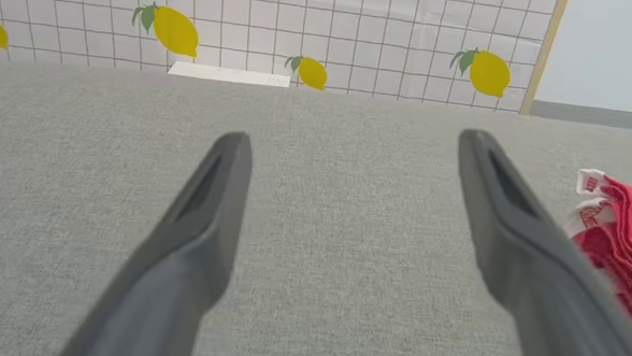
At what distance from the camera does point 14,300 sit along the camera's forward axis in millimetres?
247

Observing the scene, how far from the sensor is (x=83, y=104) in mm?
394

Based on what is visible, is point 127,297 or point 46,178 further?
point 46,178

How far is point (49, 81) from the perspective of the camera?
42.7 cm

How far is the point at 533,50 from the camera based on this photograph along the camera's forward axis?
0.920 m

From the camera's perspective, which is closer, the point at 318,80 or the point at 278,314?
the point at 278,314

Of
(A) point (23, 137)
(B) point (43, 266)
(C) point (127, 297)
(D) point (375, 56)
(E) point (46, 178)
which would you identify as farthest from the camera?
(D) point (375, 56)

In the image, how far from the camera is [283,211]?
0.310m

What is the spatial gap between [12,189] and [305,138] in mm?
187

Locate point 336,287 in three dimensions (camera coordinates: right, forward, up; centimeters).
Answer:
(1.1, 27.0, -5.4)

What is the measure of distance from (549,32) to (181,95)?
74.0cm

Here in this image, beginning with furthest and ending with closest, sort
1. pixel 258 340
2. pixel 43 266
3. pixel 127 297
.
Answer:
pixel 43 266 > pixel 258 340 > pixel 127 297

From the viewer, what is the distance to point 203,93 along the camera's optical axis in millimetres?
428

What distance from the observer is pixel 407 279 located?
11.01 inches

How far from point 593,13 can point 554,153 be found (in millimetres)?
769

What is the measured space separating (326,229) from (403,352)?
8.2 cm

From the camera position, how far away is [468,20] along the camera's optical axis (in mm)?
894

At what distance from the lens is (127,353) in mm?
69

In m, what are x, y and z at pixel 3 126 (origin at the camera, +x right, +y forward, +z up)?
(-0.214, 0.361, 0.036)

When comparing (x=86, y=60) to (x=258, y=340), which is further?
(x=86, y=60)

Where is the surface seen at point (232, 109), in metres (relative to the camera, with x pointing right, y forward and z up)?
(-0.065, 0.410, 0.055)

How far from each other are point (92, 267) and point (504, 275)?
0.231 m

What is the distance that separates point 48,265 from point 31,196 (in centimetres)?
5.8
